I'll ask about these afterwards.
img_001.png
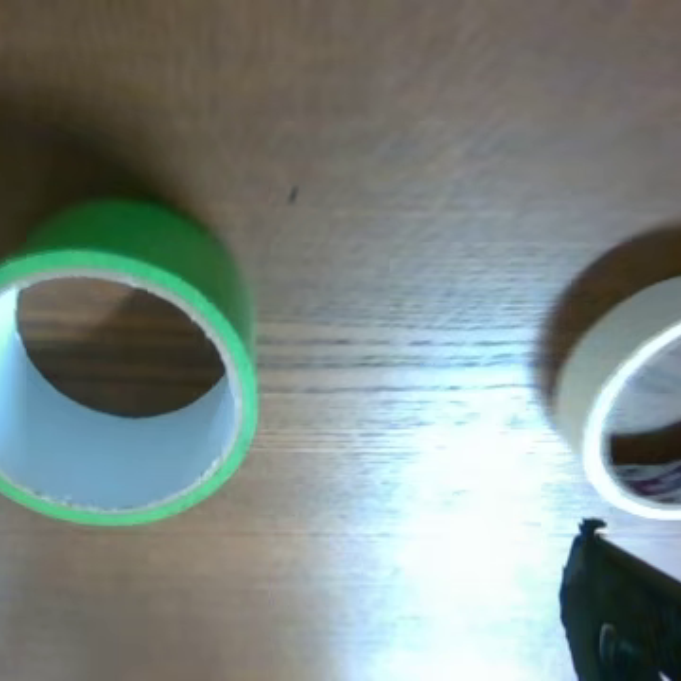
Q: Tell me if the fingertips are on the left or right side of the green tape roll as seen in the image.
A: right
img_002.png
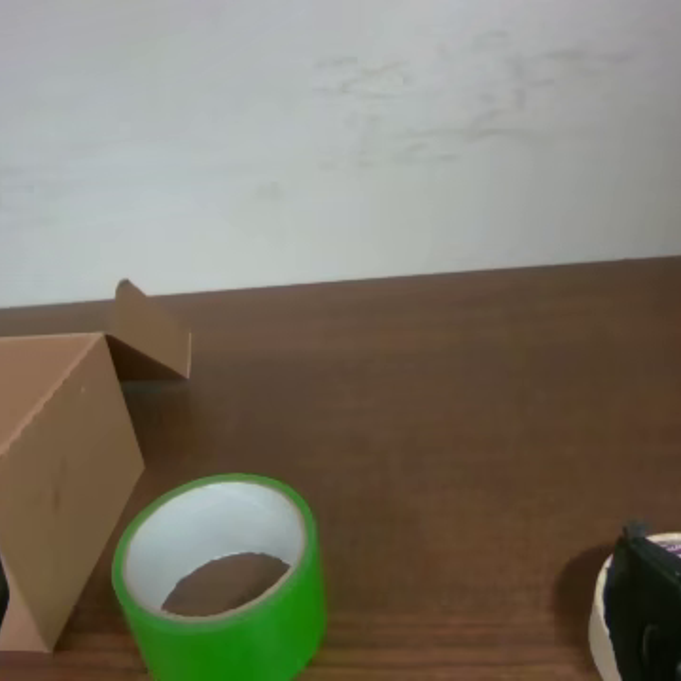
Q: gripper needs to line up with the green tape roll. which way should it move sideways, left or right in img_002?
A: left
